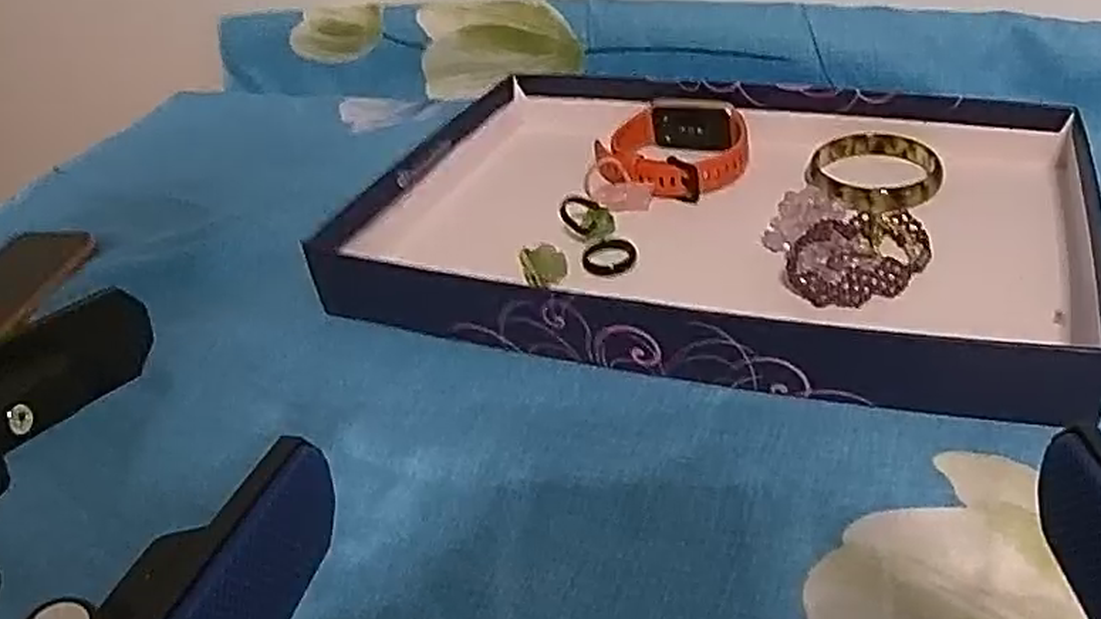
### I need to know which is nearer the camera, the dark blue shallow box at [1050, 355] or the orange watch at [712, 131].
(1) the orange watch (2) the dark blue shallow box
(2)

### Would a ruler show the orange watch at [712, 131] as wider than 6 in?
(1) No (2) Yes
(1)

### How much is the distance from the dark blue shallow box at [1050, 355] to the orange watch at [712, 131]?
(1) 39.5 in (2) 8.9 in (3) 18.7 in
(2)

